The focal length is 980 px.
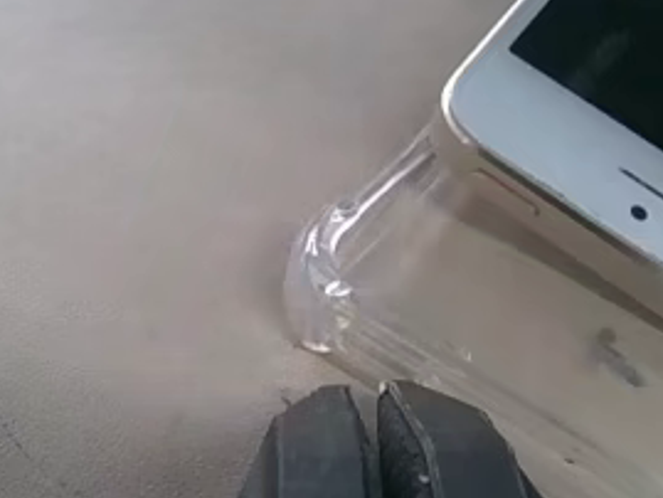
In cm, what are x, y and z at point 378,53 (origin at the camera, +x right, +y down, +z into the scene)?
(0.6, -2.7, 14.0)

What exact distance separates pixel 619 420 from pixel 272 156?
53mm

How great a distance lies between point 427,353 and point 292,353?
0.016m

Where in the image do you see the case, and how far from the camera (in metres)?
(528, 316), 0.118 metres

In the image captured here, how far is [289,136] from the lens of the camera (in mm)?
128

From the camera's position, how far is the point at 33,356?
10.2 centimetres

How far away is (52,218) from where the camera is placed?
113mm

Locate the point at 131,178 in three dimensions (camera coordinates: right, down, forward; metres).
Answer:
(-0.024, -0.008, 0.119)

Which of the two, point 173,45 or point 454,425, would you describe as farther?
point 173,45

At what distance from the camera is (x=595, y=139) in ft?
0.402

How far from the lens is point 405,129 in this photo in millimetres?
132

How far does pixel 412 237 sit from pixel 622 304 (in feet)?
0.090

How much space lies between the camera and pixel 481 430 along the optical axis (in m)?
0.089

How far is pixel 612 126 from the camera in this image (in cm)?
12.4

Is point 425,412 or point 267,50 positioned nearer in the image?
point 425,412

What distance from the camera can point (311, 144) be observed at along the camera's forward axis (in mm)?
128

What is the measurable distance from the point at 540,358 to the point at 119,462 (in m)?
0.050
